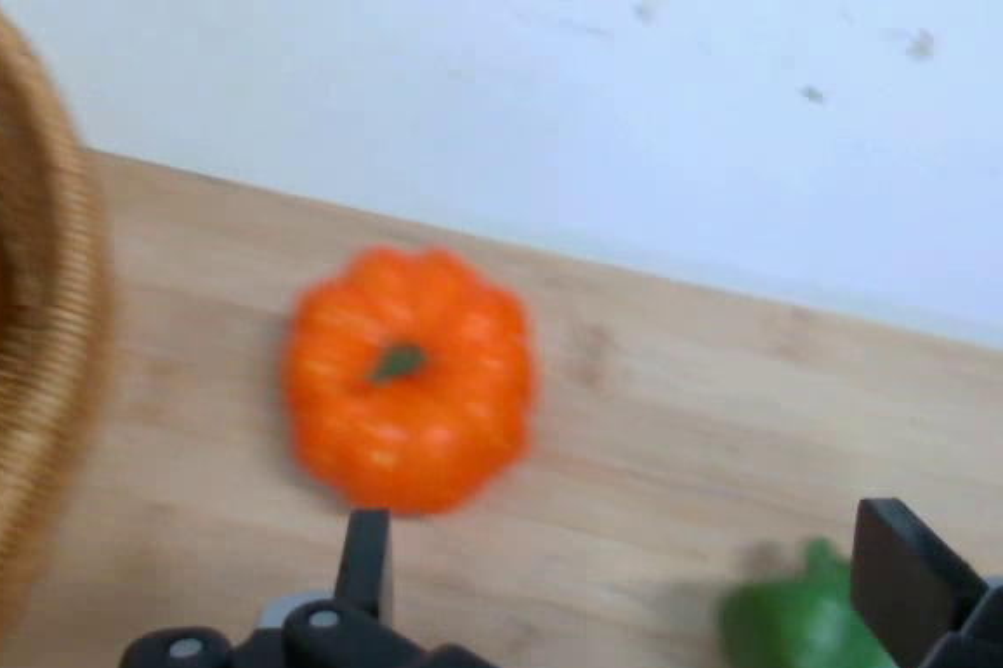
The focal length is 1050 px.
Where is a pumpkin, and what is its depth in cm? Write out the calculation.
Position in the image: (408, 380)
Opposite edges: (409, 252), (409, 514)
Size in the image = 514 - 252 = 262 px
Real size ~ 7.9 cm
Depth = focal length * real size / size in the image = 1050 * 7.9 / 262 = 31.7 cm
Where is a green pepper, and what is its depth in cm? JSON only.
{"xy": [799, 637], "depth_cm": 26.4}
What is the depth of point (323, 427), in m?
0.302
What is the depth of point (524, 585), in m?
0.333
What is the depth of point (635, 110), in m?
0.392
